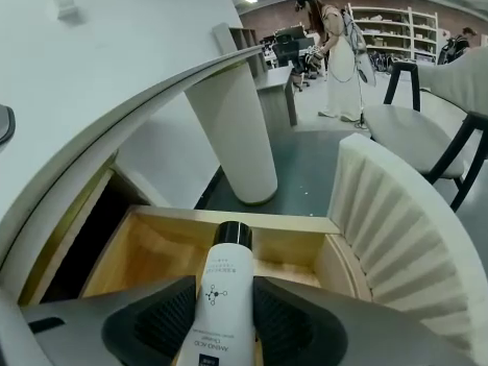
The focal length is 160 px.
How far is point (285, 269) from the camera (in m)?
0.20
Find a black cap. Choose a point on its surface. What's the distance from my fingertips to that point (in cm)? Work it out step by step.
Where the fingertips would meet: at (215, 273), depth ≈ 10.7 cm
Black cap: at (229, 232), depth ≈ 11.6 cm
Ahead = object depth - fingertip depth = 11.6 - 10.7 = 0.9 cm
Right of the fingertips ≈ 1.0 cm
Down from the fingertips ≈ -2.9 cm
Straight-line distance = √(ahead² + right² + down²) = √(0.9² + 1.0² + (-2.9)²) = 3.2 cm
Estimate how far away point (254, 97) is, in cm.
58.2
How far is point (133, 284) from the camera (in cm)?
23.9
